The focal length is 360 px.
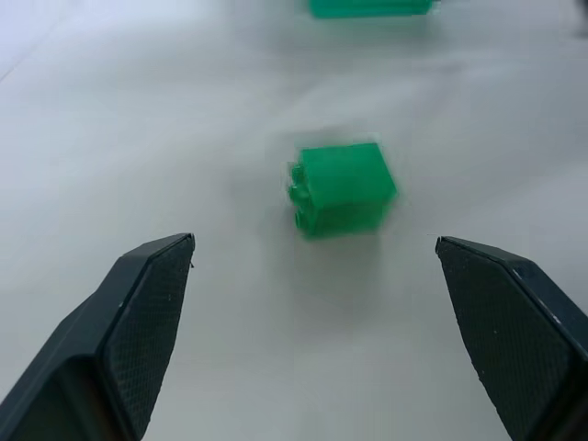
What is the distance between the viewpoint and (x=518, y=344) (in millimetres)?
68

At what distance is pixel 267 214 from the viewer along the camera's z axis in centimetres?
16.7

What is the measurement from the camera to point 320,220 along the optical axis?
6.00 inches

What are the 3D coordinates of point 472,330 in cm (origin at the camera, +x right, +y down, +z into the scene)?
(4.2, 2.6, 8.4)

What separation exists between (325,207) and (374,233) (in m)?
0.032

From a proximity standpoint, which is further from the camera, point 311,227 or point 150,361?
point 311,227

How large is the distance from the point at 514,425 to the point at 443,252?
46 millimetres

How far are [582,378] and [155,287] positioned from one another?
0.077 meters

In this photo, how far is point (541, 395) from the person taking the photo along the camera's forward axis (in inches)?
2.44

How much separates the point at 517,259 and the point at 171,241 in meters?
0.079

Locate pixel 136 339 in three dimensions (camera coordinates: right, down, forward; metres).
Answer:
(-0.029, 0.022, 0.066)

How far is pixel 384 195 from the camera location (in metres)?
0.146

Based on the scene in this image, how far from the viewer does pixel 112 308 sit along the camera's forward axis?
0.203 ft

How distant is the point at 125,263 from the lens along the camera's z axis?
0.073m

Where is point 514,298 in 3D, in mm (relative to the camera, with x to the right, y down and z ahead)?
(43, 15, 70)

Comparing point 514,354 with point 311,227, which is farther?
point 311,227

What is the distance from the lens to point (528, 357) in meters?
0.066

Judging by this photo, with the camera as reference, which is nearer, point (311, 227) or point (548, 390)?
point (548, 390)

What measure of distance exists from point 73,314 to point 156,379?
0.022 metres

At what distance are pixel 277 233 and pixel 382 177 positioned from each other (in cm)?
5.2

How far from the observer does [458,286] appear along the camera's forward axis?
3.60 inches
